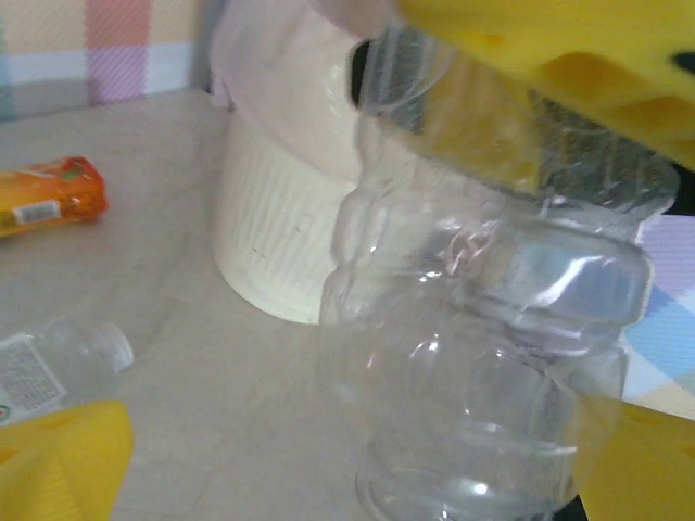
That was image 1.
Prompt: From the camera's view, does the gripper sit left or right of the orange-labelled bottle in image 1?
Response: right

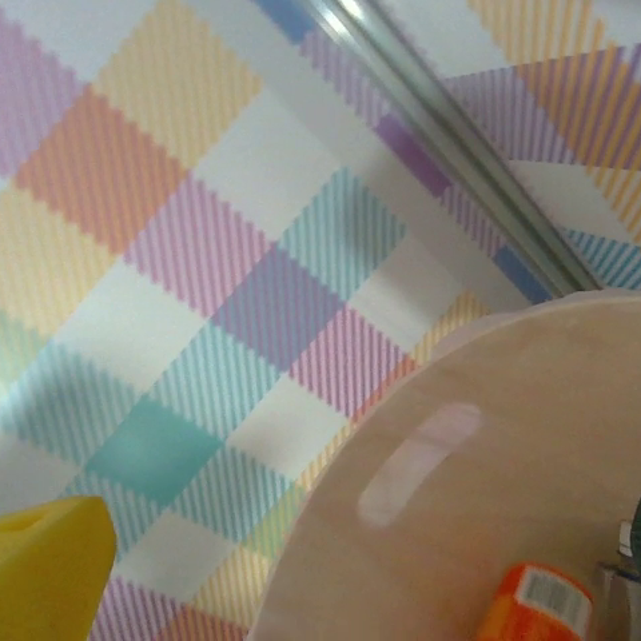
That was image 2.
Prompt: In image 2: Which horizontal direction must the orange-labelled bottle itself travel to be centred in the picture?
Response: left

